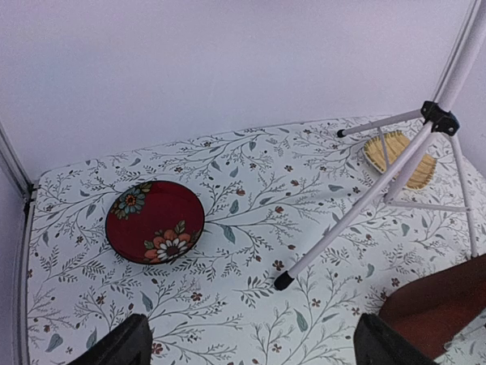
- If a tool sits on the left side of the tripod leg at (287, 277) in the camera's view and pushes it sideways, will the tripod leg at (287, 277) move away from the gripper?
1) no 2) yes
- 2
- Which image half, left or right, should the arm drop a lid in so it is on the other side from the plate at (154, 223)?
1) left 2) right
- 2
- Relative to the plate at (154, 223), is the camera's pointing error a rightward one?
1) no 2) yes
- 2
